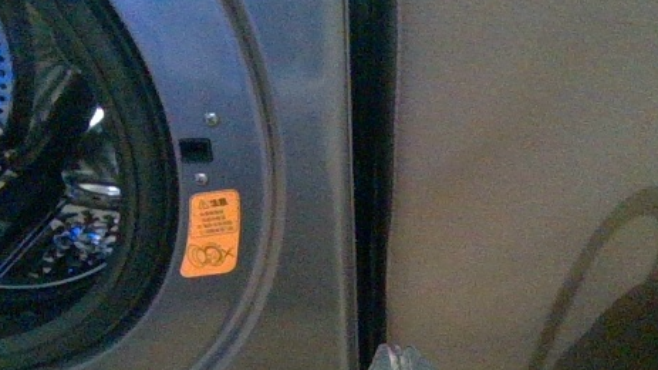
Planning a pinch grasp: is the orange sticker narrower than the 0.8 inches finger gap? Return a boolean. false
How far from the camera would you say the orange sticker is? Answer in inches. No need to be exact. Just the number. 14
